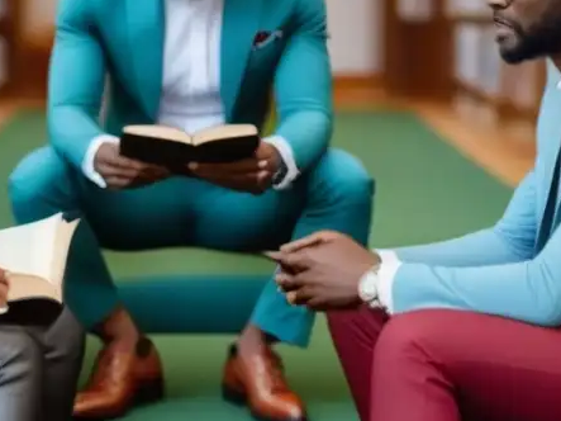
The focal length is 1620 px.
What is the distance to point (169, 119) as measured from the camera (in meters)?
3.22

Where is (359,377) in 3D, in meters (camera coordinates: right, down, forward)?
(0.10, 0.22, 2.16)

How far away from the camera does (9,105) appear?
9654 mm

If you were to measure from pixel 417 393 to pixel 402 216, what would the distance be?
383 cm

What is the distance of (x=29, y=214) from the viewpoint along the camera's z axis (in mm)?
3116

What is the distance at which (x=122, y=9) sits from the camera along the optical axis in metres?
3.12

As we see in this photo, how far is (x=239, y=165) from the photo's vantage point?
285 cm

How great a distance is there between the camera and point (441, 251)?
226 centimetres

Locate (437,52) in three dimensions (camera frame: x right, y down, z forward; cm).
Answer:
(96, -96, 993)

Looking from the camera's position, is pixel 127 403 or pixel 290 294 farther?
pixel 127 403

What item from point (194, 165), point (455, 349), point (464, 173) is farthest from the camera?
point (464, 173)

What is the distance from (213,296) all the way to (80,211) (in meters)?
0.44

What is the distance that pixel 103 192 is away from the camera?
10.4 feet

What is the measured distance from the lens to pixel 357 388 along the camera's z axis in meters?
2.18

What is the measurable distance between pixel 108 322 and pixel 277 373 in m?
0.37

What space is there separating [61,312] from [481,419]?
53 cm

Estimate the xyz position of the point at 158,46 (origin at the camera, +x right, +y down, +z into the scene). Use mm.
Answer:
(-236, -318, 3132)

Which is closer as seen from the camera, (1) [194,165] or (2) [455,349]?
(2) [455,349]

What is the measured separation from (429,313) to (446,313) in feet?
0.06

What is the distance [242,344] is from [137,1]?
703 mm

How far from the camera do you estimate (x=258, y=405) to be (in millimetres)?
3116

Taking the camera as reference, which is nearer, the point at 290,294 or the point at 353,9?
the point at 290,294

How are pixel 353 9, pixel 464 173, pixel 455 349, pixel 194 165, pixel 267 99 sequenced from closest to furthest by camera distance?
1. pixel 455 349
2. pixel 194 165
3. pixel 267 99
4. pixel 464 173
5. pixel 353 9
